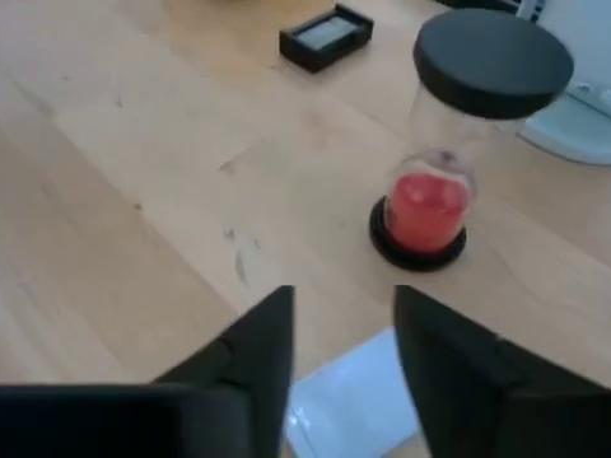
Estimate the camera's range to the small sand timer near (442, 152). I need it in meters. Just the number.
0.146

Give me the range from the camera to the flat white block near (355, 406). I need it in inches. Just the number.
5.6

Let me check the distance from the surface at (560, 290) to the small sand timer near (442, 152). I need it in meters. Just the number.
0.101

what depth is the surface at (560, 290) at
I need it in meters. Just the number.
0.192

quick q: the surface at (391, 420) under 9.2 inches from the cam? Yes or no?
Yes

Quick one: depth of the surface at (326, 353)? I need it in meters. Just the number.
0.168

